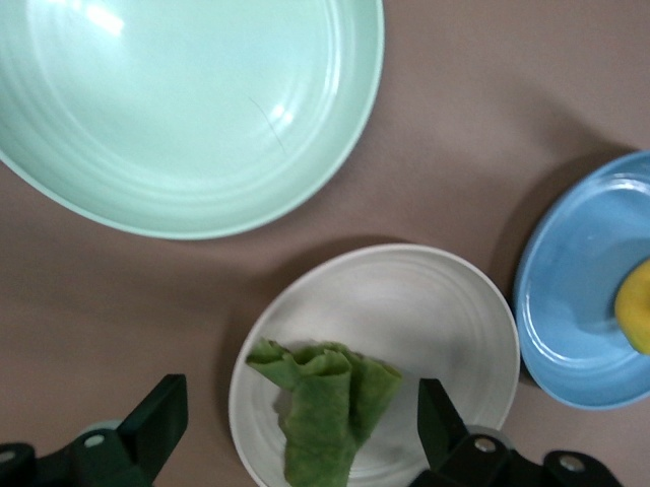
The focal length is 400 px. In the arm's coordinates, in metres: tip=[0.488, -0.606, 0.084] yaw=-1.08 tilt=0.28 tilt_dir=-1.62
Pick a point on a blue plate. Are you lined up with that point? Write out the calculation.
Blue plate: pixel (592, 237)
Spot straight below the gripper: (280, 325)
Error right in the image ≈ 0.230 m
Error up in the image ≈ 0.036 m
Image right, in the arm's axes = (cos(yaw), sin(yaw)) = (cos(-1.08), sin(-1.08)) = (0.471, -0.882)
Image up, in the arm's axes = (-sin(yaw), cos(yaw)) = (0.882, 0.471)
Move = error right × image right + error up × image up = 0.230 × (0.471, -0.882) + 0.036 × (0.882, 0.471) = (0.140, -0.186) m
Target = tip + move = (0.488, -0.606) + (0.140, -0.186) = (0.628, -0.792) m
Length of the move = √(0.140² + (-0.186)²) = 0.233 m
Lined up (within 0.02 m)? 0.233 ≥ 0.02, so no
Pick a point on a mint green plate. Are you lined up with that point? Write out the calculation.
Mint green plate: pixel (170, 119)
Spot straight below the gripper: (280, 325)
Error right in the image ≈ -0.050 m
Error up in the image ≈ 0.119 m
Image right, in the arm's axes = (cos(yaw), sin(yaw)) = (cos(-1.08), sin(-1.08)) = (0.471, -0.882)
Image up, in the arm's axes = (-sin(yaw), cos(yaw)) = (0.882, 0.471)
Move = error right × image right + error up × image up = -0.050 × (0.471, -0.882) + 0.119 × (0.882, 0.471) = (0.081, 0.100) m
Target = tip + move = (0.488, -0.606) + (0.081, 0.100) = (0.569, -0.506) m
Length of the move = √(0.081² + 0.100²) = 0.129 m
Lined up (within 0.02 m)? 0.129 ≥ 0.02, so no
